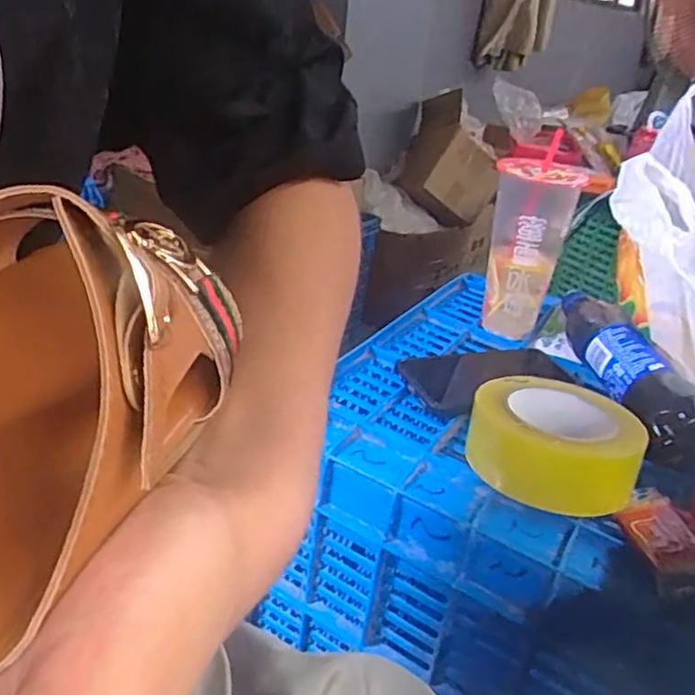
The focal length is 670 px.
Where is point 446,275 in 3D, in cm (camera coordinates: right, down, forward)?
(34.3, -25.3, 233.4)

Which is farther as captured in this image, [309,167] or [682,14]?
[682,14]

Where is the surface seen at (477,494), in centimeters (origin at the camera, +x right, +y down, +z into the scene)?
(9.4, 10.6, 49.4)

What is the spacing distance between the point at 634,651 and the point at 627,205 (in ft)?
1.218

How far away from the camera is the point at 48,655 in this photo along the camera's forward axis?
131 millimetres

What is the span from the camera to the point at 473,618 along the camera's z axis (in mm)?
485

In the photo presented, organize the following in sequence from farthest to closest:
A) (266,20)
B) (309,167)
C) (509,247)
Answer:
(509,247) → (309,167) → (266,20)

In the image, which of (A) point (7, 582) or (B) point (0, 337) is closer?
(A) point (7, 582)

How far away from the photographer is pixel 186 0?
0.229 metres

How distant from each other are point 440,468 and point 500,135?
2.424 meters

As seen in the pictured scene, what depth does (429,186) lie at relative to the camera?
7.513ft

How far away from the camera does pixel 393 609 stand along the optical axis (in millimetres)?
529

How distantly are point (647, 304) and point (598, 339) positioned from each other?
5.4cm

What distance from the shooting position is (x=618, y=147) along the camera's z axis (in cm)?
146.8

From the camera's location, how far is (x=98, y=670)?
12.9 cm

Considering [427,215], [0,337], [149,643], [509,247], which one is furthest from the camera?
[427,215]

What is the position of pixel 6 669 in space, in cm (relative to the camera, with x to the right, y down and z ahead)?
(-6.8, 6.4, 13.7)

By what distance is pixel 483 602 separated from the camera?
1.562 ft

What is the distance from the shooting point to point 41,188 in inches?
5.57

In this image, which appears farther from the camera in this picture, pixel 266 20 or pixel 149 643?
pixel 266 20

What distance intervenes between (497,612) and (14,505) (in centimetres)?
38.5

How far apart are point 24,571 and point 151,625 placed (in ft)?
0.113

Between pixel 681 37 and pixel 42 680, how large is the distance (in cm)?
171.8
